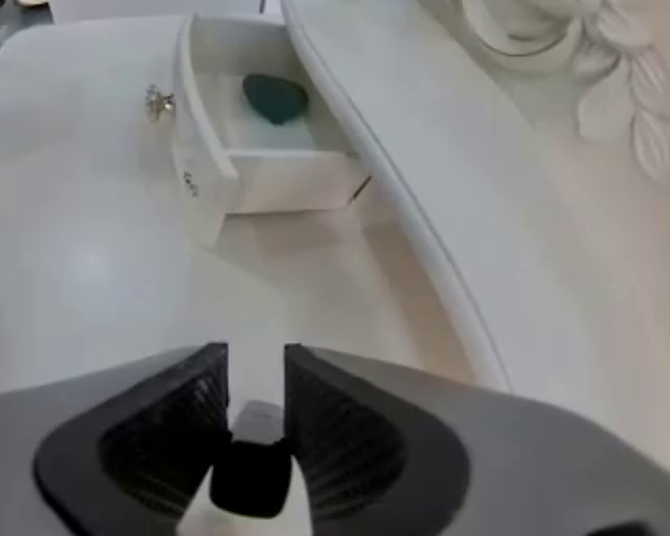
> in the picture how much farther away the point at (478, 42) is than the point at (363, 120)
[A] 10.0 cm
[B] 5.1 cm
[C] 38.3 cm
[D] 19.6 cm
B
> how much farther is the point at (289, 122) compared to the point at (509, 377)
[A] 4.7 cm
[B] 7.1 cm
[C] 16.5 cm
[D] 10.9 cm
D
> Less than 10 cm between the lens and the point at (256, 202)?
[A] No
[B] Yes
A
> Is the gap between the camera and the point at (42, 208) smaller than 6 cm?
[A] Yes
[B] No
B
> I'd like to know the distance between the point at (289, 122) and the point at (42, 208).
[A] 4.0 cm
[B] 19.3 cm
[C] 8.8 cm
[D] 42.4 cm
B
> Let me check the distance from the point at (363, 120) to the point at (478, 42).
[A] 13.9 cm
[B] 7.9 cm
A
